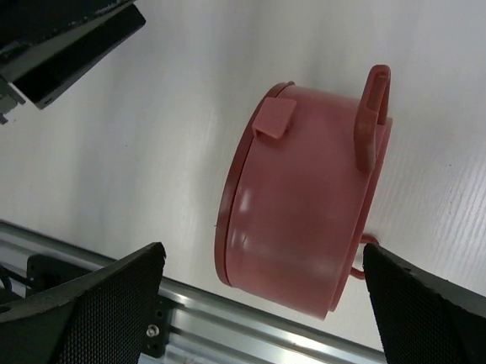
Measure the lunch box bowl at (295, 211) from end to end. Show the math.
True size ≈ 12.3 cm
Edges: (284, 305), (316, 90)
Size in the image = √((316 - 284)² + (305 - 90)²) = 217 px
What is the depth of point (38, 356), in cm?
6.8
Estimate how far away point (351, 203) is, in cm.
15.5
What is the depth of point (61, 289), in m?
0.091
